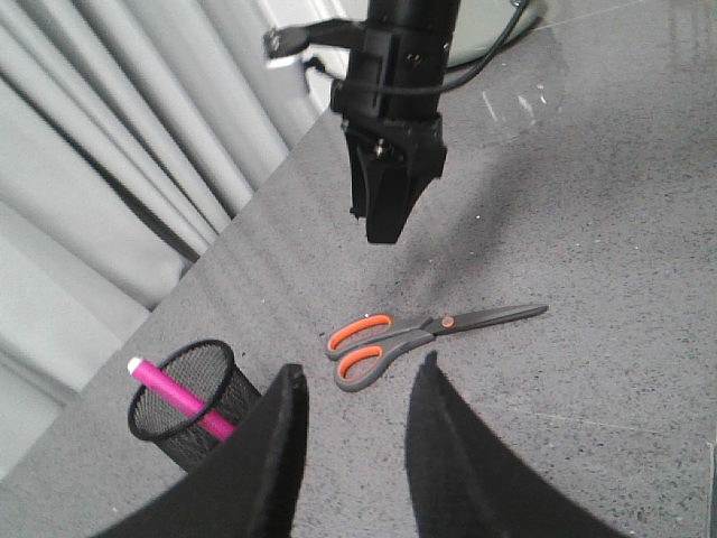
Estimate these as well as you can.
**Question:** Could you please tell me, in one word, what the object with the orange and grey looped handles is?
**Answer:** Scissors

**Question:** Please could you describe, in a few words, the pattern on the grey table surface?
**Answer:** Fine dark and light speckles

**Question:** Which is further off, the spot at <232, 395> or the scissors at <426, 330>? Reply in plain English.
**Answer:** Looks like the scissors.

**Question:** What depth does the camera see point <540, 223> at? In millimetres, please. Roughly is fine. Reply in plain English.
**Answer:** It's about 519 mm away.

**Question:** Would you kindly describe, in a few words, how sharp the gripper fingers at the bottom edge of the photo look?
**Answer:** Blurry and out of focus

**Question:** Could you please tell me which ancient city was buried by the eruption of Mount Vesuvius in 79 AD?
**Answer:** Pompeii was buried by the eruption of Mount Vesuvius in 79 AD.

